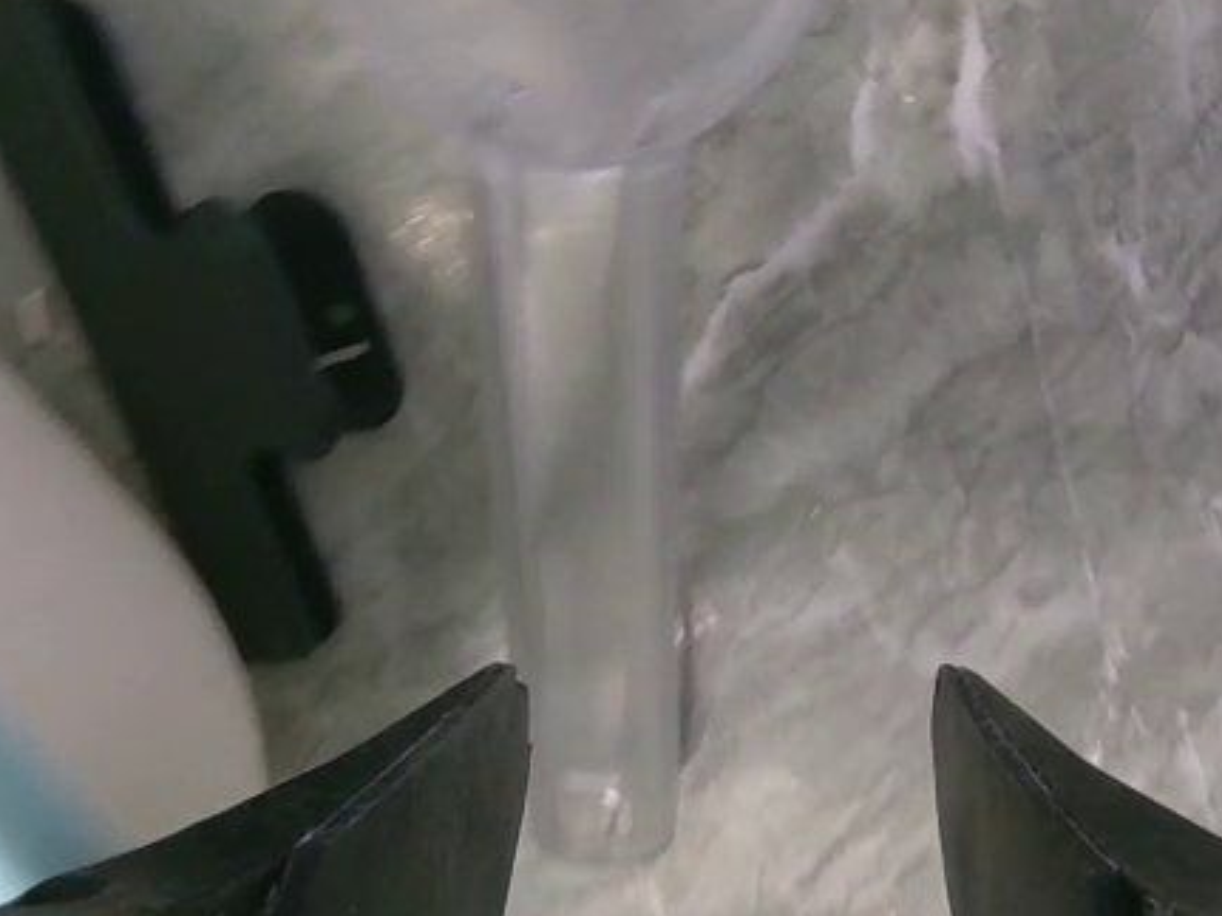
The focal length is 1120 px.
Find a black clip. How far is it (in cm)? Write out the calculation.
Location: (231, 324)
Opposite edges: (91, 350), (346, 232)
Apparent size = √((346 - 91)² + (350 - 232)²) = 281 px
True size ≈ 4.1 cm
Distance from the camera = focal length × true size / apparent size = 1120 × 4.1 / 281 = 16.3 cm
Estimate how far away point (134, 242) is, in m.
0.154
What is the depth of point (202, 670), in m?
0.153
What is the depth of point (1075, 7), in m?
0.155
